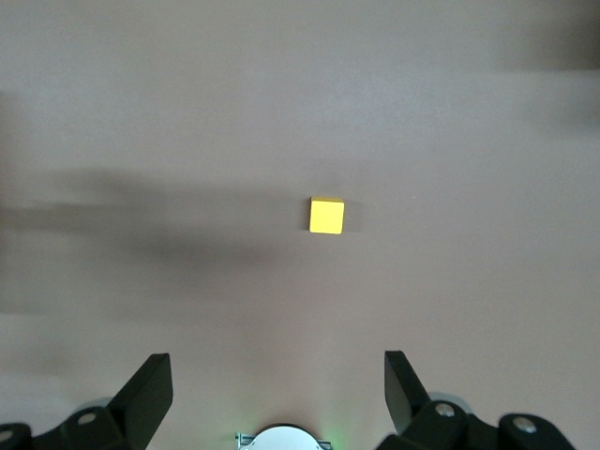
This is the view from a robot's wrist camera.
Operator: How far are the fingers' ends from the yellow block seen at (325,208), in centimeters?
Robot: 40.0 centimeters.
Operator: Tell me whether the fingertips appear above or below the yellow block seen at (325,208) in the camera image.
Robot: Below.
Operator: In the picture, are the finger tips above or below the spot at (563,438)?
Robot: Above.
